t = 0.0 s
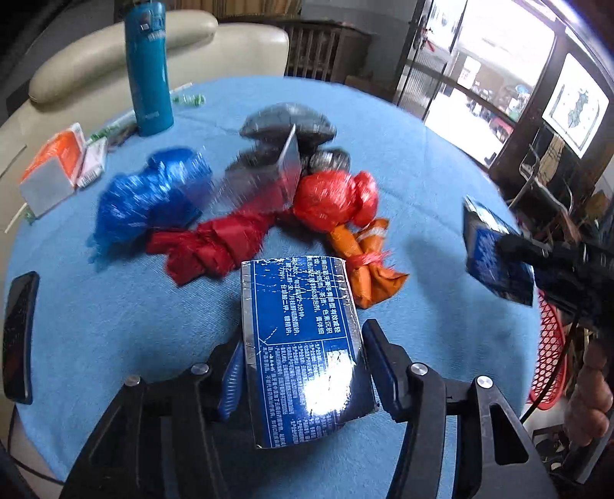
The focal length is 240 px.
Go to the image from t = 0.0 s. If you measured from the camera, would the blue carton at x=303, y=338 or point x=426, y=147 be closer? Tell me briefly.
The blue carton at x=303, y=338 sits closer.

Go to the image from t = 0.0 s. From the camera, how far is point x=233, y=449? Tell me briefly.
Point x=233, y=449 sits about 104 millimeters away.

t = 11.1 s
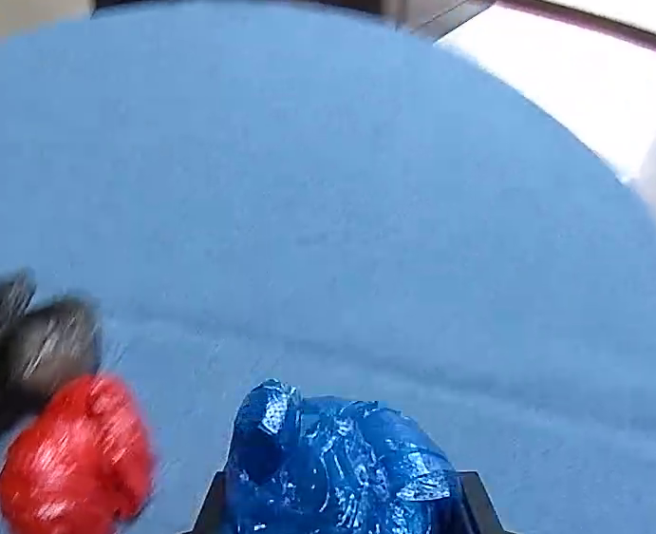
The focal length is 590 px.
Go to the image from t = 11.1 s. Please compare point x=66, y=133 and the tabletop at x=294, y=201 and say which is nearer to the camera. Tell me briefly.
The tabletop at x=294, y=201 is closer to the camera.

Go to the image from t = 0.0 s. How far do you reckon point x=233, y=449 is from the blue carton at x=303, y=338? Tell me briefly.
They're about 93 millimeters apart.

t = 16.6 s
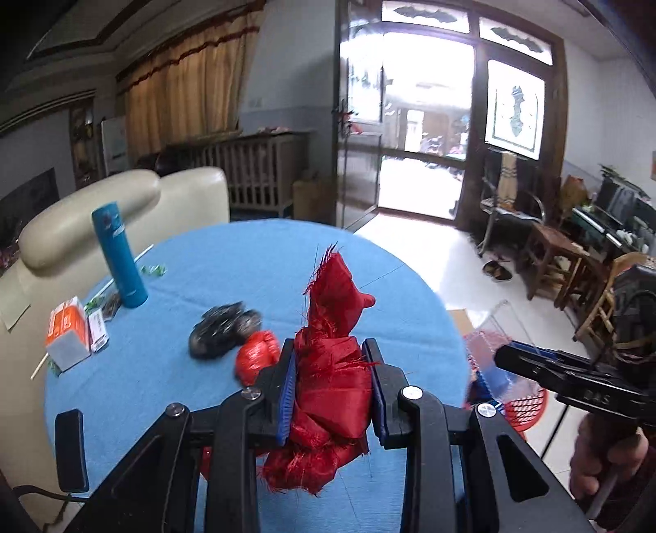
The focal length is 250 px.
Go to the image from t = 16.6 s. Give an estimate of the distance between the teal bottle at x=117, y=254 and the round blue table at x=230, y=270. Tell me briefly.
Close to 266 millimeters.

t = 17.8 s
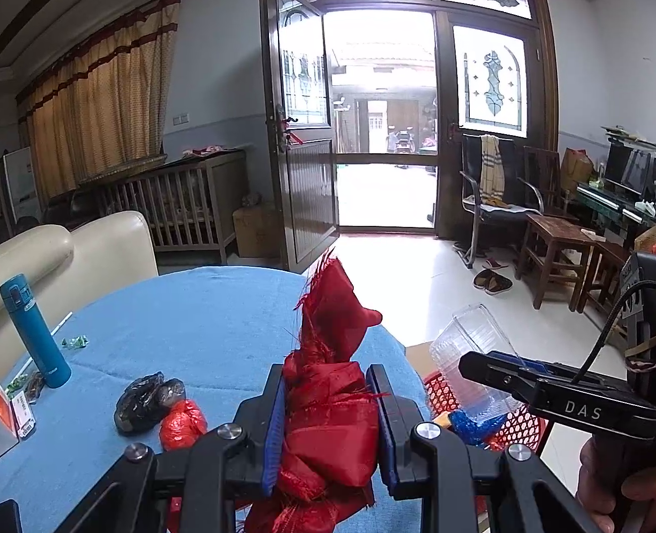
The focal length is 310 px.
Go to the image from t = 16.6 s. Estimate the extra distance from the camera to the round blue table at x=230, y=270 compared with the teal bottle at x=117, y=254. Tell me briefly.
183 millimeters behind.

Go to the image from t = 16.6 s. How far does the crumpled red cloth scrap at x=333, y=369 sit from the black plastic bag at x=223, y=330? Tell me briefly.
Straight line: 280 millimeters.

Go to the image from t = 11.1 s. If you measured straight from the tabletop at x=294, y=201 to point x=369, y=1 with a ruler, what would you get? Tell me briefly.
roughly 1441 millimeters

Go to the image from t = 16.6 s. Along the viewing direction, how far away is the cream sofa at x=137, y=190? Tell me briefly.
573 millimeters from the camera.

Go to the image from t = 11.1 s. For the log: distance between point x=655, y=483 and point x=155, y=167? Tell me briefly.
approx 345 millimeters

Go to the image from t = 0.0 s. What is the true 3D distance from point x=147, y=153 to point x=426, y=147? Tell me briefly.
463 millimeters or so.

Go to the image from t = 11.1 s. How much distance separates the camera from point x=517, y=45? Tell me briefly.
1971 millimeters.

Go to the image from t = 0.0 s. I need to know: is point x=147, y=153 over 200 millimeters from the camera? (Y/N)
Y

